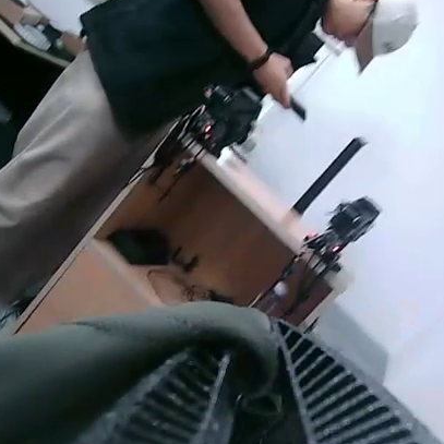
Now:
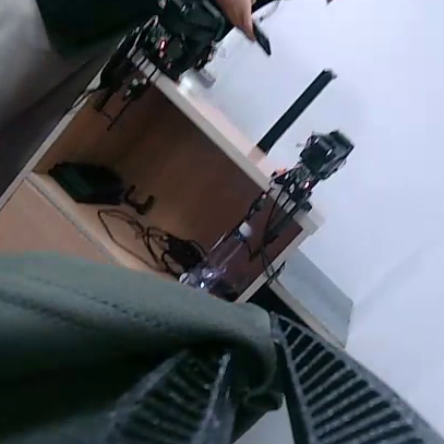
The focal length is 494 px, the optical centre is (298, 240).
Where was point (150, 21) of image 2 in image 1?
[197, 109]
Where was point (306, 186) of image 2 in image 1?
[334, 249]
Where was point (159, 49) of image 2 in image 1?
[205, 132]
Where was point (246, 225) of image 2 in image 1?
[280, 285]
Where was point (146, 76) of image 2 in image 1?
[193, 155]
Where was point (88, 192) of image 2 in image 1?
[140, 255]
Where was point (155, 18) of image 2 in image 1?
[202, 106]
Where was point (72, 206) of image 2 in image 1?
[126, 268]
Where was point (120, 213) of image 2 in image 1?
[167, 273]
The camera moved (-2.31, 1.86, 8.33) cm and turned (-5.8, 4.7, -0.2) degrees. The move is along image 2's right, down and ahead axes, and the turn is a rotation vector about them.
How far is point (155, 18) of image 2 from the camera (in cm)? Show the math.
Match in image 1: (202, 106)
Lens distortion: small
With the camera's turn undone = (202, 106) rotated by (5.8, -4.7, 0.2) degrees = (156, 47)
Parallax in y = 47 - 18 = 29 px
Pixels from centre = 47 - 240 = -193 px
Depth = (focal length * move down - pixels from centre * move ahead) / parallax = (494 * 1.86 - (-193) * 8.33) / 29 = (918.84 - (-1607.69)) / 29 = 2526.53 / 29 = 87.1 cm
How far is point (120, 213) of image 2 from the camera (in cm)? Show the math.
Match in image 1: (167, 273)
Lens distortion: small
With the camera's turn undone = (167, 273) rotated by (5.8, -4.7, 0.2) degrees = (123, 223)
Parallax in y = 223 - 213 = 10 px
Pixels from centre = 223 - 240 = -17 px
Depth = (focal length * move down - pixels from centre * move ahead) / parallax = (494 * 1.86 - (-17) * 8.33) / 10 = (918.84 - (-141.61)) / 10 = 1060.45 / 10 = 106.0 cm
